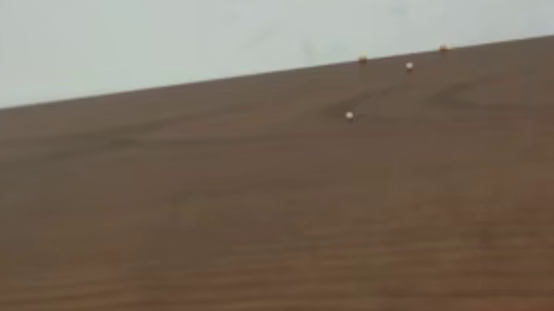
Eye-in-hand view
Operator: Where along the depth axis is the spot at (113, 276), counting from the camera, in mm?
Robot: 401 millimetres
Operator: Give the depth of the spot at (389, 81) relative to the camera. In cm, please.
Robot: 55.9 centimetres
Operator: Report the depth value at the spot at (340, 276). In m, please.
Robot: 0.355 metres
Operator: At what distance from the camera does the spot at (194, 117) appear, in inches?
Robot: 22.7 inches
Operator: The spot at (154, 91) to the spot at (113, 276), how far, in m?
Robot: 0.279 metres
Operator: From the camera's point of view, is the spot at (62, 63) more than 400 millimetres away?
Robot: yep
